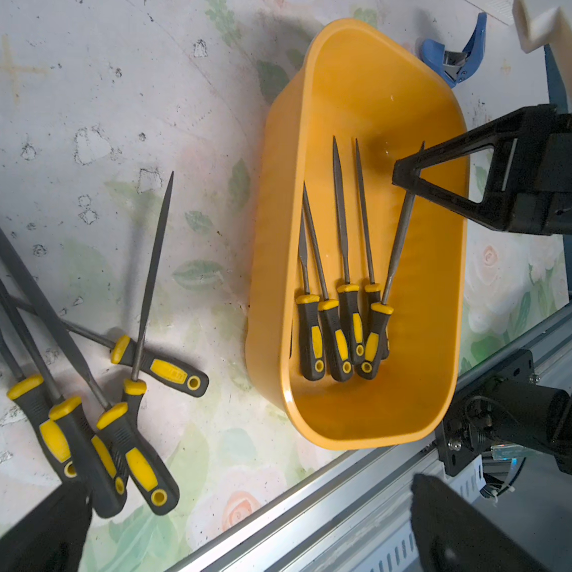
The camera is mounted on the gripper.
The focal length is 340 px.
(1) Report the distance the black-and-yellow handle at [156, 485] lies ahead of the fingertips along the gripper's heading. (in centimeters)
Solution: About 5.3 cm, forward only.
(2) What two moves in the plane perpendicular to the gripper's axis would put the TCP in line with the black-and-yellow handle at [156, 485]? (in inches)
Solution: Shift 1.9 in left and 3.2 in down.
